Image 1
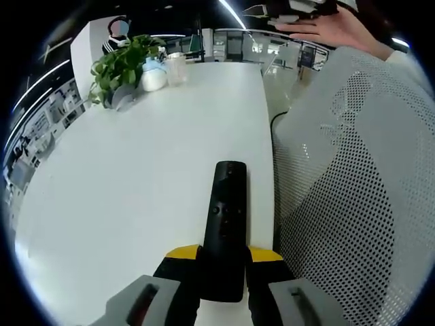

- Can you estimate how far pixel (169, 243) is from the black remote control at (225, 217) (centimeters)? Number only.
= 7.0
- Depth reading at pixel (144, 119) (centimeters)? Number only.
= 30.8
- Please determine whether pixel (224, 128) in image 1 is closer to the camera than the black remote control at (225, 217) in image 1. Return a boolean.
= false
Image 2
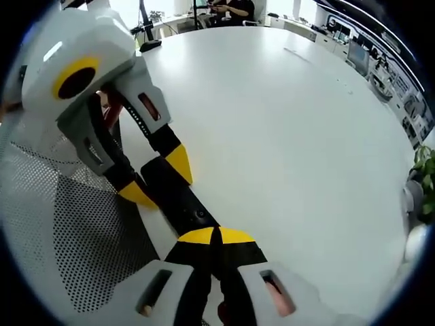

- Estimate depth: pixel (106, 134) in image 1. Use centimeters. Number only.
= 28.1
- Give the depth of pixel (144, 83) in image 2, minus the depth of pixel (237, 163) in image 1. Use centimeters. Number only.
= -8.0
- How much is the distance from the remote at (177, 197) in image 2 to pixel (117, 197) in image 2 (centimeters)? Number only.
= 8.8
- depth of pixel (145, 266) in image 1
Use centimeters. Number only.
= 11.2
